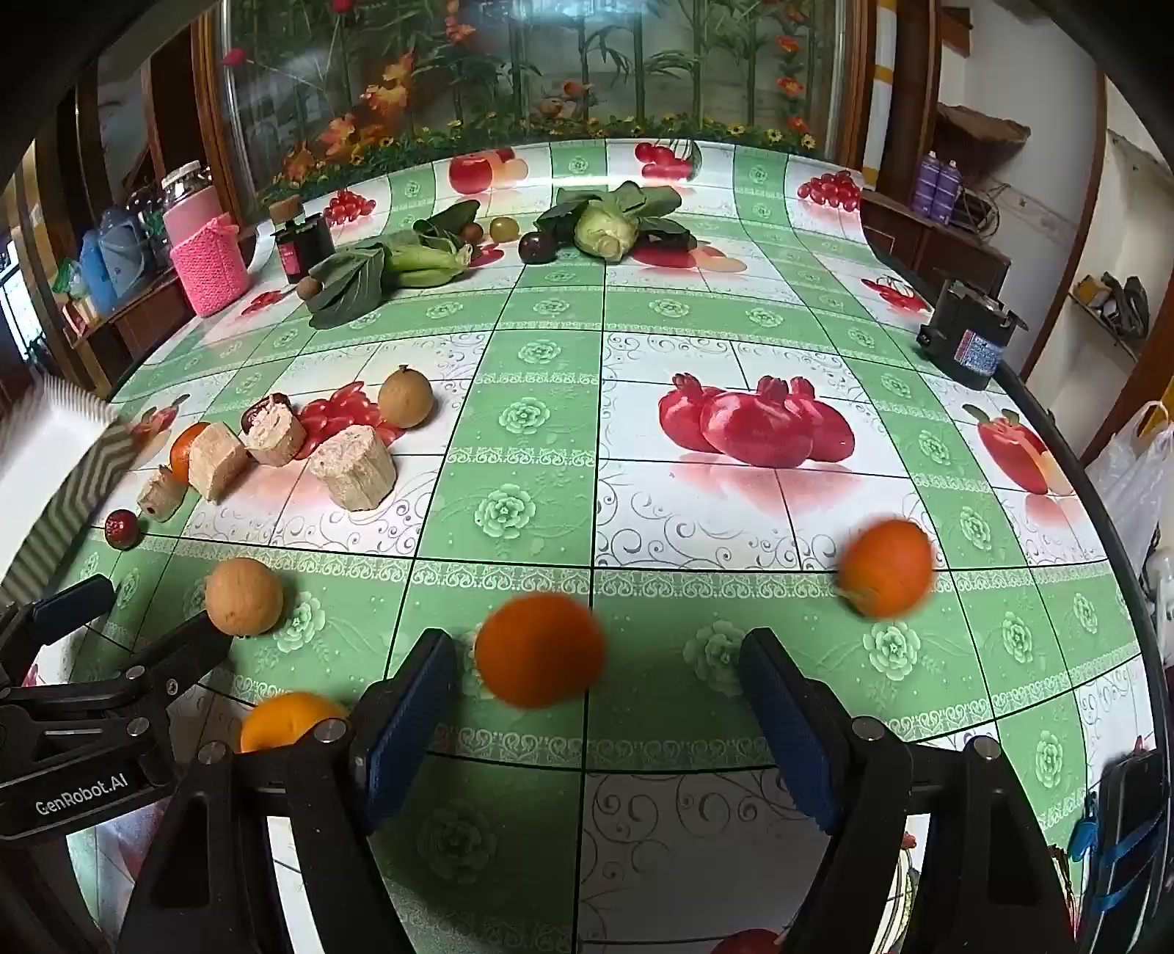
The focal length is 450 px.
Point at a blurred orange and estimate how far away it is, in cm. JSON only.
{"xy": [540, 650], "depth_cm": 10.8}
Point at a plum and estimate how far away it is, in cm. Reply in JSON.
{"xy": [536, 248], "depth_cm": 28.4}
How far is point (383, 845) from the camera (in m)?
0.086
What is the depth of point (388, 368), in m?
0.211
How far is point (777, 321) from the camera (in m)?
0.240
